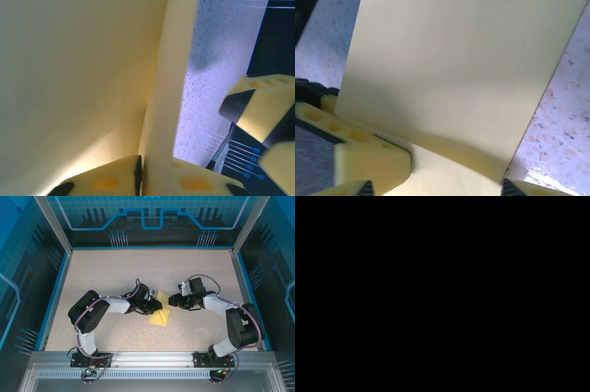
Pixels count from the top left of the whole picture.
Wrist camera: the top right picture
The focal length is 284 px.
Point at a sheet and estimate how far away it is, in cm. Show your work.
Location: (455, 44)
Opposite edges: (347, 62), (530, 119)
Size in pixels = sqrt((530 - 347)^2 + (119 - 62)^2) = 192 px
Physical size ≈ 10.0 cm
Depth = focal length * physical size / size in pixels = 284 * 10.0 / 192 = 14.8 cm
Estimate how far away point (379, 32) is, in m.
0.147
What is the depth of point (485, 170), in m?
0.147
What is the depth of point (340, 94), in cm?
15.7
